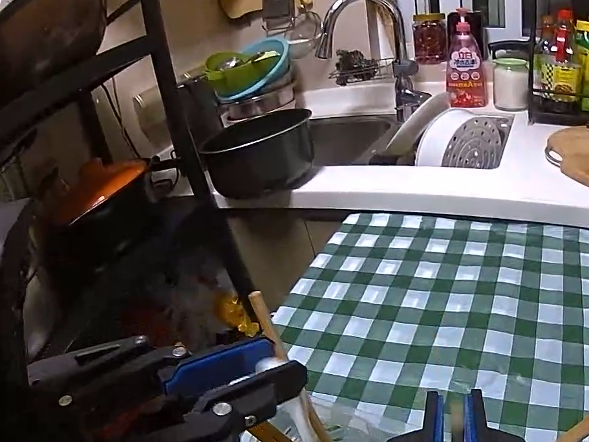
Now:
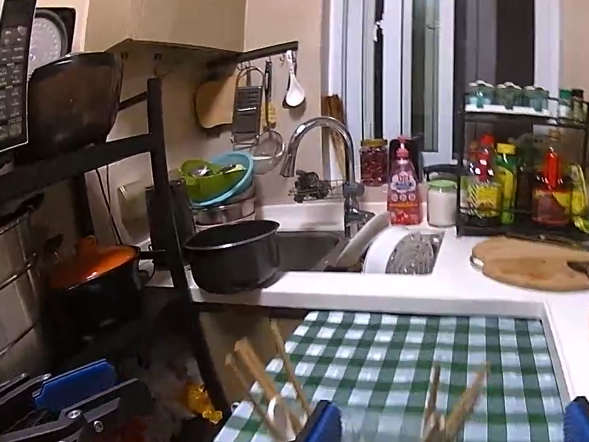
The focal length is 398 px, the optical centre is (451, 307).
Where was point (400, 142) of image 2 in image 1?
[460, 15]
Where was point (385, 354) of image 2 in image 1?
[437, 272]
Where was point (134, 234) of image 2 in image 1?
[156, 141]
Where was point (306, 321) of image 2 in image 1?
[345, 226]
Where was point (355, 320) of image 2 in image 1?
[403, 223]
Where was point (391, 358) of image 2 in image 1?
[445, 277]
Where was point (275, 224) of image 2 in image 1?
[306, 114]
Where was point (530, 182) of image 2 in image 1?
out of view
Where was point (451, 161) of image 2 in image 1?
[521, 37]
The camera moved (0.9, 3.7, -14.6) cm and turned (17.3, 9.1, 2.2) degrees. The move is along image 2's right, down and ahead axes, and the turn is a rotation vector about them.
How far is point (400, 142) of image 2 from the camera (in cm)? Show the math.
Match in image 1: (460, 15)
Lens distortion: too large to triangulate
Estimated depth ≈ 113.9 cm
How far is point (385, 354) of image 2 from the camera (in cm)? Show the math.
Match in image 1: (437, 272)
Lens distortion: small
With the camera's turn undone = (437, 272) rotated by (-17.3, -9.1, -2.2) degrees = (372, 396)
Disparity in y = 396 − 354 = 42 px
Pixels from centre = 396 − 307 = 89 px
Depth = (focal length × move down − pixels from centre × move ahead) / disparity = (398 × 3.7 − 89 × (-14.6)) / 42 = (1472.6 − (-1299.4)) / 42 = 2772 / 42 = 66.0 cm
